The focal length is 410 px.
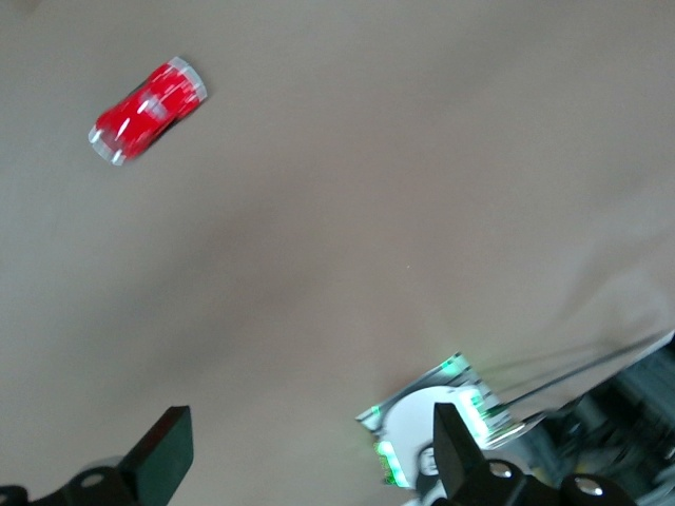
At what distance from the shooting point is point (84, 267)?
0.462m

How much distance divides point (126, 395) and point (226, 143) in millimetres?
372

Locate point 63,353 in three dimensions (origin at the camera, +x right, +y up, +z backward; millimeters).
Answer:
(-346, -120, -506)

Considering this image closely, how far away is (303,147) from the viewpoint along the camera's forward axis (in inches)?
17.61

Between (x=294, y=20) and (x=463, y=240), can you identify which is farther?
(x=463, y=240)

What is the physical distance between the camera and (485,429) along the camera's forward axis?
2.195 feet

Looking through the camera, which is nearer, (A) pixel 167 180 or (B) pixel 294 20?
(B) pixel 294 20

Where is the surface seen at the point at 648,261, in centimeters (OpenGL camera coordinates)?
(47.1, -0.7, -62.0)

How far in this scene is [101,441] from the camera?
57.8cm

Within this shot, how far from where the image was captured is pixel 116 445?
586mm

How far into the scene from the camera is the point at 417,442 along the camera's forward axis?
1.922 ft

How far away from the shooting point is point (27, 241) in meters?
0.439

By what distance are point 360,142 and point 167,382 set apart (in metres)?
0.406

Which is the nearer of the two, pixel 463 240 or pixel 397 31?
pixel 397 31

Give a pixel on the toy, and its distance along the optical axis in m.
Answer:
[149, 111], 0.381 m

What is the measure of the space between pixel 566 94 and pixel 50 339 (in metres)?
0.685

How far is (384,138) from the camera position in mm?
459

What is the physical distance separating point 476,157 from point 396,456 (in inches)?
17.30
